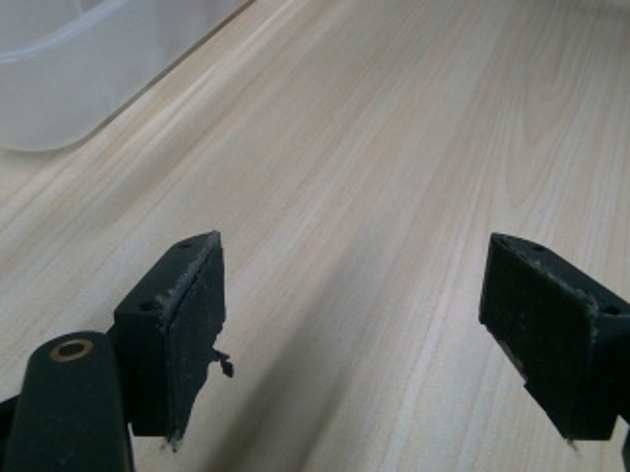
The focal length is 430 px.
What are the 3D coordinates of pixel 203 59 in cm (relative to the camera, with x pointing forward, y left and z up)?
(18.3, 4.8, 7.6)

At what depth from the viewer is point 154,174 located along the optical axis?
0.154 metres

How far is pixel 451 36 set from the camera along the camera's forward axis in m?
0.233

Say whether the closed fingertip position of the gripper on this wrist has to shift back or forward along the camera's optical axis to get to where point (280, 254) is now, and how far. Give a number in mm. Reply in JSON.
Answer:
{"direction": "forward", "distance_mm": 38}

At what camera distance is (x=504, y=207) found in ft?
0.612

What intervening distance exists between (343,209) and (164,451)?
0.329ft

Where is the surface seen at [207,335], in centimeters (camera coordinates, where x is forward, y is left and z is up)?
(8.6, 2.2, -2.0)

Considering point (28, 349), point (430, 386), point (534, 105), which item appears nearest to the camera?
point (28, 349)

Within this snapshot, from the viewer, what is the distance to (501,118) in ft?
0.696

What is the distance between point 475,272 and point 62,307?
0.145 meters

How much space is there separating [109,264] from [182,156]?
0.048 meters

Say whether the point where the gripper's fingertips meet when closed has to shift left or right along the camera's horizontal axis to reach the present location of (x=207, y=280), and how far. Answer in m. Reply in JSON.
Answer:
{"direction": "left", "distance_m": 0.031}

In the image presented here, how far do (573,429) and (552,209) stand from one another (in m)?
0.145

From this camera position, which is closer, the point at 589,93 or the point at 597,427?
the point at 597,427

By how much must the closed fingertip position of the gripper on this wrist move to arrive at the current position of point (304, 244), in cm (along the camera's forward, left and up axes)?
(4.2, 1.4, 0.4)

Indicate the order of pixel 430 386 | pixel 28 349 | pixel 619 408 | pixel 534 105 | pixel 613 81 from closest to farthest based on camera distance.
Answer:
pixel 619 408 < pixel 28 349 < pixel 430 386 < pixel 534 105 < pixel 613 81

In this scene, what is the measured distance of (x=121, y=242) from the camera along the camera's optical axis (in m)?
0.140

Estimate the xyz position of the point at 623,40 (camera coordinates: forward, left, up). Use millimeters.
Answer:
(276, -201, 128)

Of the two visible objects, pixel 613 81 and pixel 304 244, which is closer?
pixel 304 244

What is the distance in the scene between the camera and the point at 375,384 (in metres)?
0.139

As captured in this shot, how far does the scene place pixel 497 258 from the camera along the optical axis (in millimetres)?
94

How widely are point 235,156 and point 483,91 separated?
136 mm

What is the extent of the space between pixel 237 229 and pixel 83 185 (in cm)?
5.4

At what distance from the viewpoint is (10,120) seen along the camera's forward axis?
12.2 centimetres

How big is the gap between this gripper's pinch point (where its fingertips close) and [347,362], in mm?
43

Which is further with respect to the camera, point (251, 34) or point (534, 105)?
point (534, 105)

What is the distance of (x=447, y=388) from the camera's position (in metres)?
0.144
